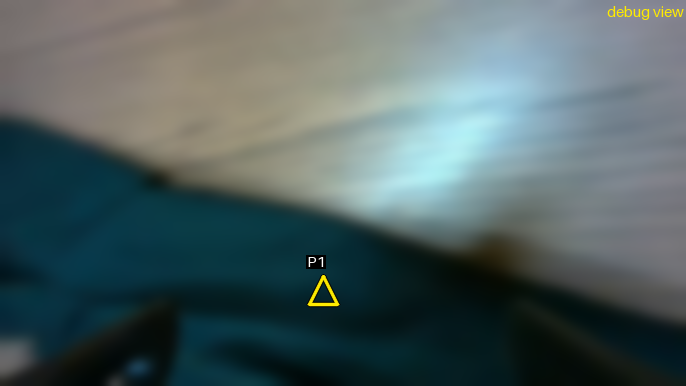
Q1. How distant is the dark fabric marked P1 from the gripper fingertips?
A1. 4.4 inches.

